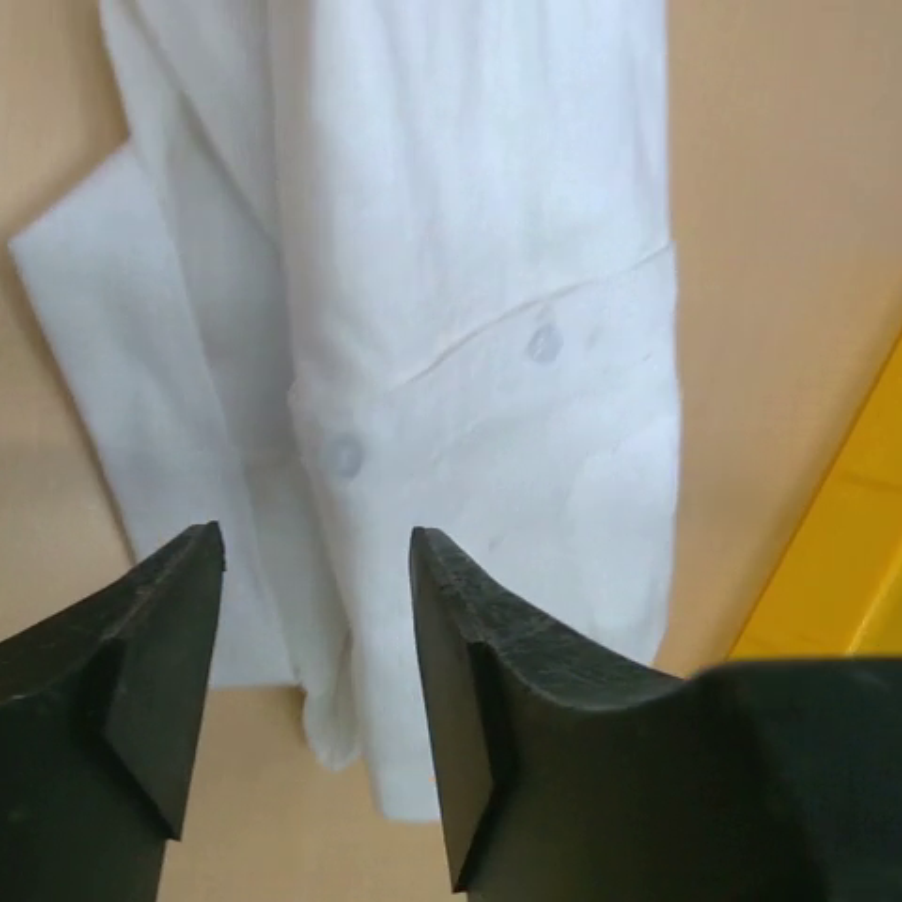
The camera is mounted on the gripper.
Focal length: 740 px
Give me the range from the camera to the small button @ (545, 346). (Unit: millimeters) No need to be exact.
Answer:
236
sideways move needed to align with the small button @ (545, 346)? (Unit: millimeters) No need to be exact.
Answer:
right: 71
